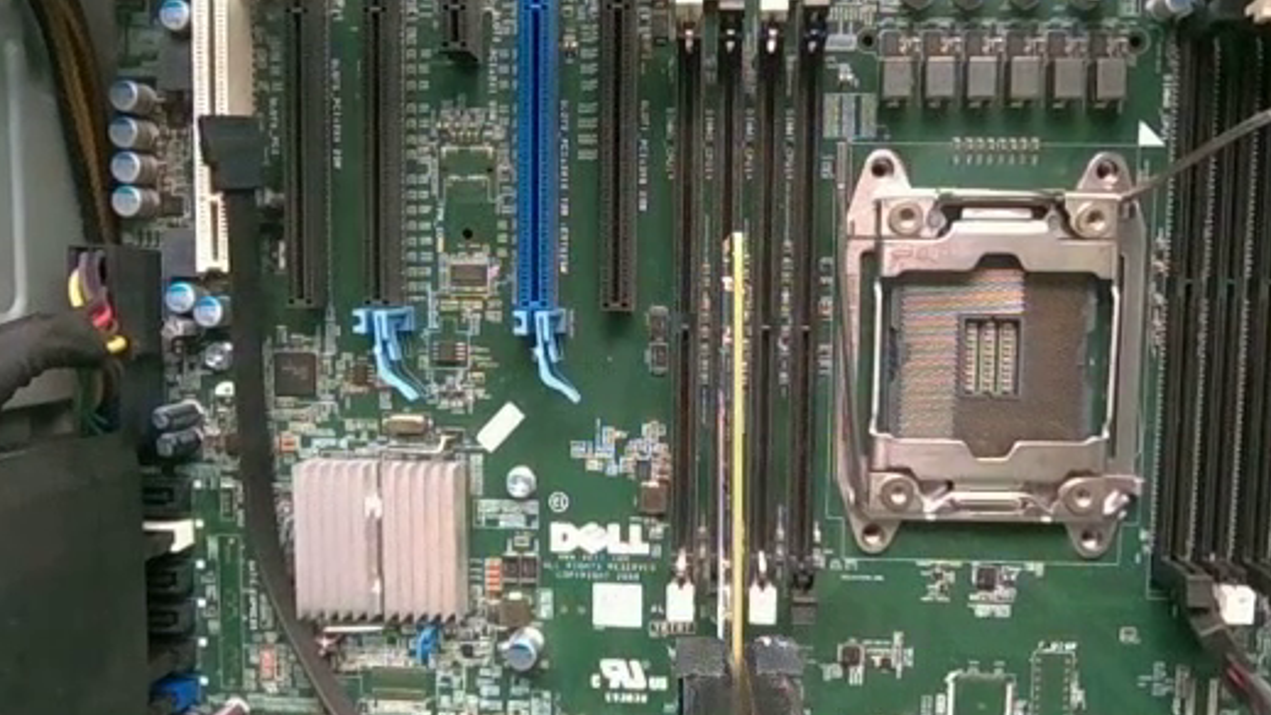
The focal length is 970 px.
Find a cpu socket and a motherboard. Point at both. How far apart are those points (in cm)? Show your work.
Cpu socket: at (990, 304), depth: about 24.4 cm
Motherboard: at (588, 356), depth: about 25.4 cm
Gap across the image: about 10.3 cm
Depth gap = 25.4 - 24.4 = 1.0 cm
Distance = sqrt(gap across the image^2 + depth gap^2) = sqrt(10.3^2 + 1.0^2) = 10.3 cm
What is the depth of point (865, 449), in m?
0.249
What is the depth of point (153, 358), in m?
0.255
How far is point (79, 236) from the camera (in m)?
0.254
